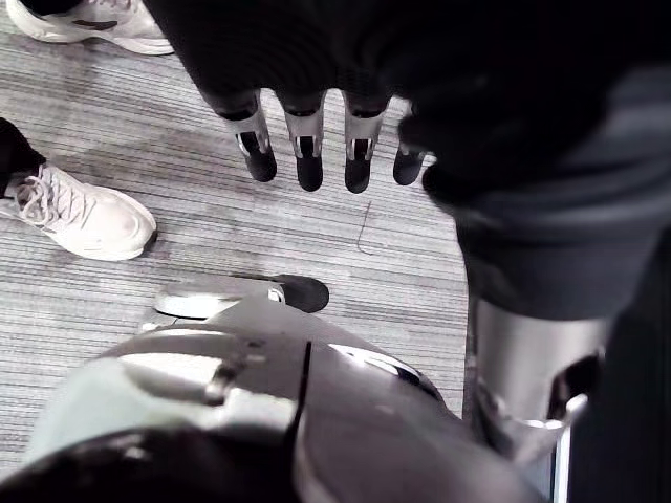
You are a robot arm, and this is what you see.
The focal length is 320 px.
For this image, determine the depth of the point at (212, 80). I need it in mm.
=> 88
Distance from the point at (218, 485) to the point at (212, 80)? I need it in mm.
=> 105
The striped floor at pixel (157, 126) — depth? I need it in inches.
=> 21.5
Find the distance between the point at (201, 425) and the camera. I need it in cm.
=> 9.0
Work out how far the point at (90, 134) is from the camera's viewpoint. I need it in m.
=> 0.521
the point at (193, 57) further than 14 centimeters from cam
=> nope
